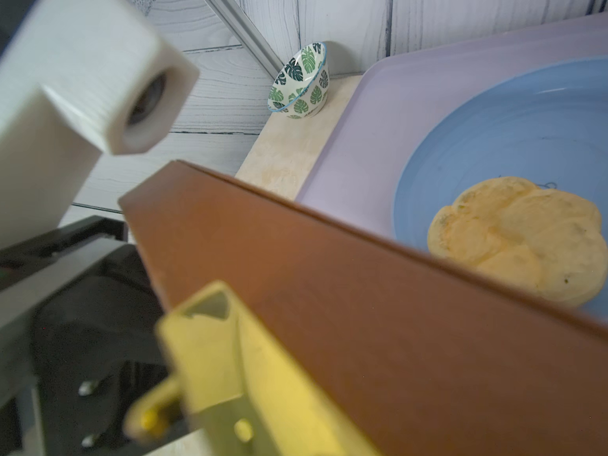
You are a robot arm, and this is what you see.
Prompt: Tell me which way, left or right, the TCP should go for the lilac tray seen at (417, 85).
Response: Right, as far as I can tell.

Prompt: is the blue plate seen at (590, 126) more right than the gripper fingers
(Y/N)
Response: Y

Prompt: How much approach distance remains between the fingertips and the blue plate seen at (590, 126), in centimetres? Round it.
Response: I'd say 15 centimetres.

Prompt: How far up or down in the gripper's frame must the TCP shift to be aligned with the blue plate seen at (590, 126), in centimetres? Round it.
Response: Shift 8 centimetres up.

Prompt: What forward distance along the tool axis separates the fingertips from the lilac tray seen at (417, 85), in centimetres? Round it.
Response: Approx. 31 centimetres.

